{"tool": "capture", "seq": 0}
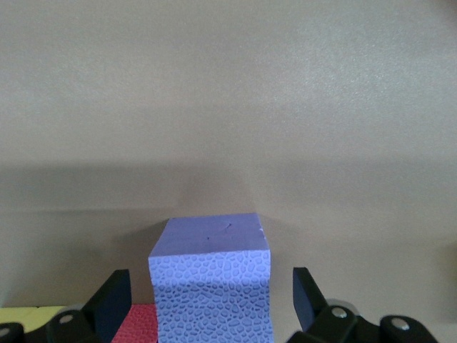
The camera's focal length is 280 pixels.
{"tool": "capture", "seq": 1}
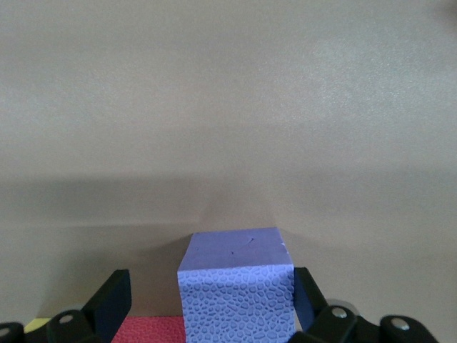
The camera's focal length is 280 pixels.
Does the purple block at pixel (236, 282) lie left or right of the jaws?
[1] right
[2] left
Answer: 1
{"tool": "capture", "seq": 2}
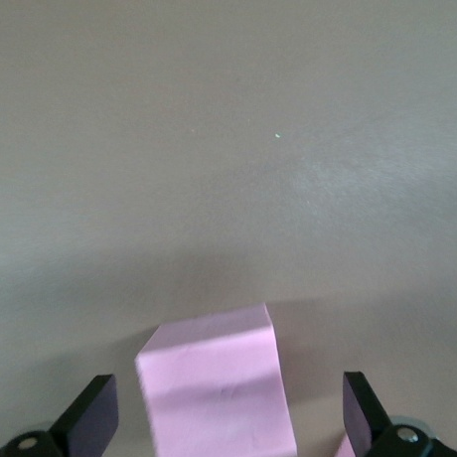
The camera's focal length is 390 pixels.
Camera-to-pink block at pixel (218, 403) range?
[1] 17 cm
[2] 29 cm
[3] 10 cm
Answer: 1
